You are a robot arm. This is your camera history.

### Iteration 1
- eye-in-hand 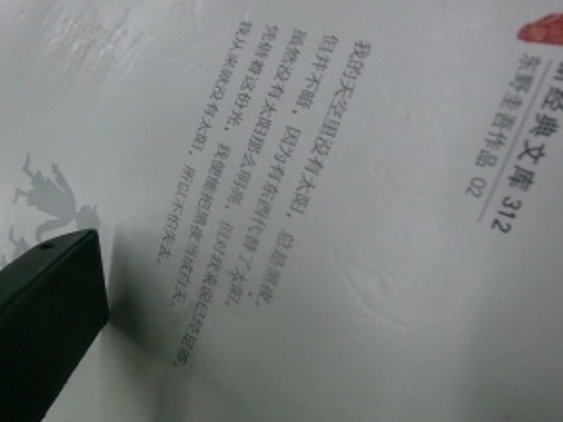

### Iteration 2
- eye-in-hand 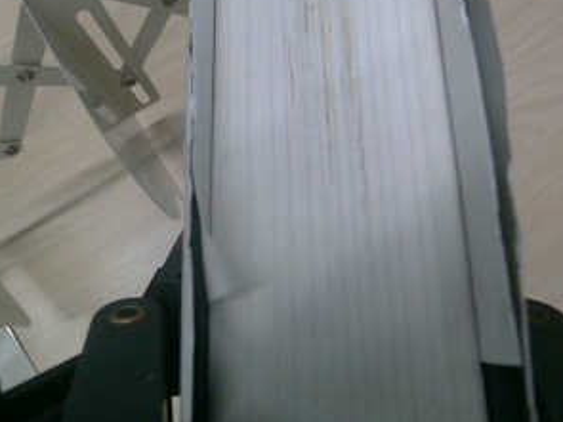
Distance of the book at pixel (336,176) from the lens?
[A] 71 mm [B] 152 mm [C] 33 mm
[A] 71 mm
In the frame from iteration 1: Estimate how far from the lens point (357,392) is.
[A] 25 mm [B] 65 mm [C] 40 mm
[B] 65 mm
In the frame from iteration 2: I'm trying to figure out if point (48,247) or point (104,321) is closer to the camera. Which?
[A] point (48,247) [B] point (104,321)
[B] point (104,321)
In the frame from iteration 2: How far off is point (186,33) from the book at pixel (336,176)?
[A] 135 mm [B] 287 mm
[B] 287 mm
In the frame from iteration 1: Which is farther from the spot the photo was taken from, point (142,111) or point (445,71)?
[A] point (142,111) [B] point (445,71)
[A] point (142,111)
